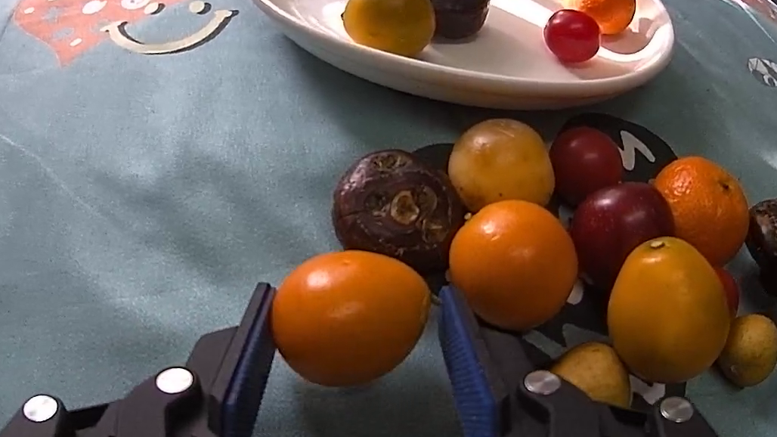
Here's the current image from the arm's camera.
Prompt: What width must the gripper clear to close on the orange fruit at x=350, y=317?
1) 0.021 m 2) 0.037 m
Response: 2)

